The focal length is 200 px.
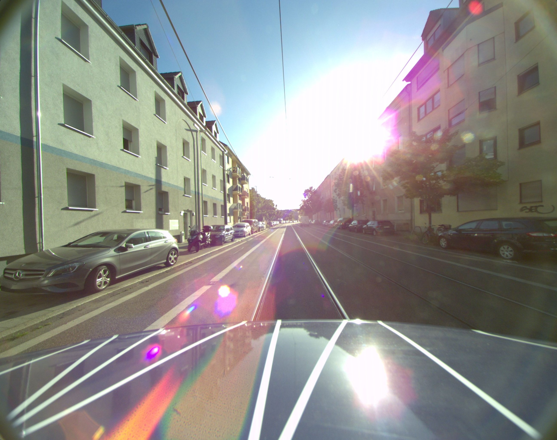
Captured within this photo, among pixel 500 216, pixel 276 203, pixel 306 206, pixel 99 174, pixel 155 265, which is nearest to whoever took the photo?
pixel 155 265

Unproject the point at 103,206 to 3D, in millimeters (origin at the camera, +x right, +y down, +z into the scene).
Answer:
(-7777, -698, 8612)

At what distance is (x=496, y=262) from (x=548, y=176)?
5.51 metres

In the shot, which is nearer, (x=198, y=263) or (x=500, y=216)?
(x=198, y=263)

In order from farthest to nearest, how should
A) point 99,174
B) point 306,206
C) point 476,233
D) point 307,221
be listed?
point 306,206
point 307,221
point 99,174
point 476,233

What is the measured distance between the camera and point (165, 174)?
1307 centimetres

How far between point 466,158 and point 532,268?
7.93 m

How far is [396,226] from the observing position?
2039cm

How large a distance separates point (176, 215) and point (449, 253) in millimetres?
16407

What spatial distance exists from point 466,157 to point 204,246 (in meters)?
16.3

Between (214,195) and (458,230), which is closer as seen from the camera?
(458,230)

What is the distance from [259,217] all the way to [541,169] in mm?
51610

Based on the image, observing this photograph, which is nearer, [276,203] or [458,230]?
[458,230]

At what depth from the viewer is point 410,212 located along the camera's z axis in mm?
18802

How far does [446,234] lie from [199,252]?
41.9 feet

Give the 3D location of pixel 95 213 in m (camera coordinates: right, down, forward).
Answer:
(-7.77, -0.36, 8.27)

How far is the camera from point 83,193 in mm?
8149

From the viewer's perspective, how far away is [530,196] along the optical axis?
31.0ft

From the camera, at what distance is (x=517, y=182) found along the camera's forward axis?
32.5 feet

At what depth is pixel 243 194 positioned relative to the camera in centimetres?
3503

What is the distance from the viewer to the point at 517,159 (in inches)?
388

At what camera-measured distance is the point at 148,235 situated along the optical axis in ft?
21.6

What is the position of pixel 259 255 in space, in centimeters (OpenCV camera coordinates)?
(-100, 165, 976)
